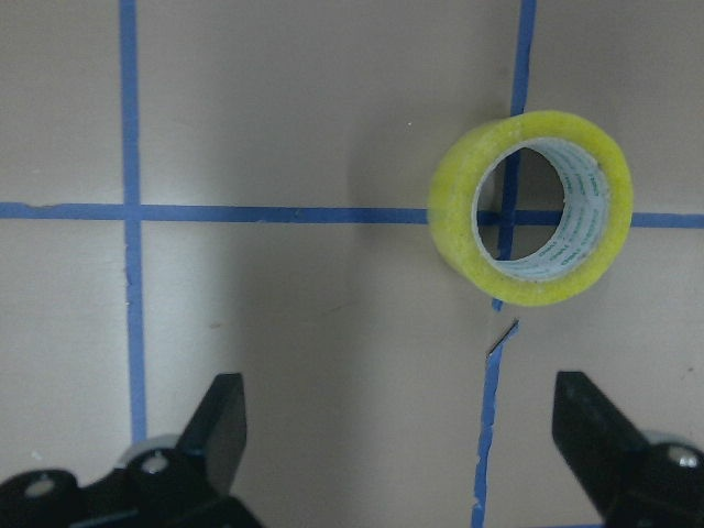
**What's the left-right and up-down distance between where the gripper is pointing and the tape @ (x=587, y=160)? No need to be exact. Write numbers in words.**
Four inches right, three inches up

**Teleop check — nudging the hand 10 inches forward, would it still be short of the tape? Write 1 for yes and 0 for no.**
0

